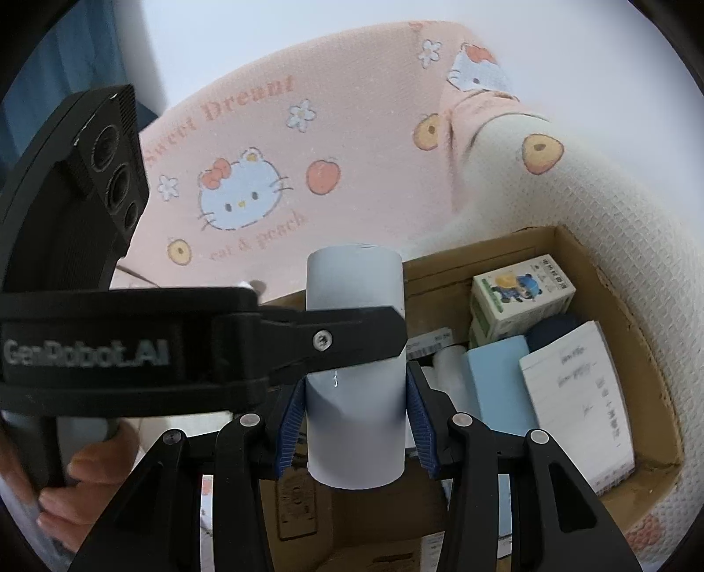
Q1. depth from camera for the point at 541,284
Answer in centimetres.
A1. Close to 20 centimetres.

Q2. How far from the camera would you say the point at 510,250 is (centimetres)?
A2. It's 23 centimetres away.

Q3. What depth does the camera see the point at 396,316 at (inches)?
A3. The point at 396,316 sits about 4 inches away.

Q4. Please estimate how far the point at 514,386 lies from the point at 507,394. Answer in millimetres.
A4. It's about 10 millimetres.

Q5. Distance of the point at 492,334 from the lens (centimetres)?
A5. That's 21 centimetres.

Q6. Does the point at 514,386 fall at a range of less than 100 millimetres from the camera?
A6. no

